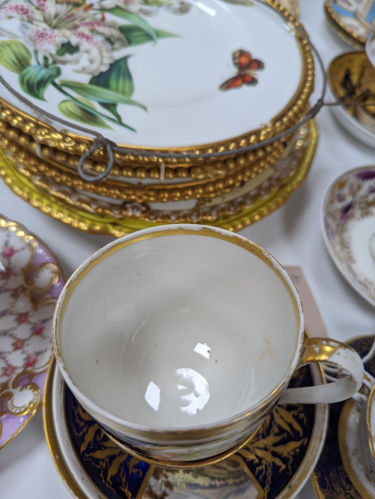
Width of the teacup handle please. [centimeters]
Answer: 2.2 cm
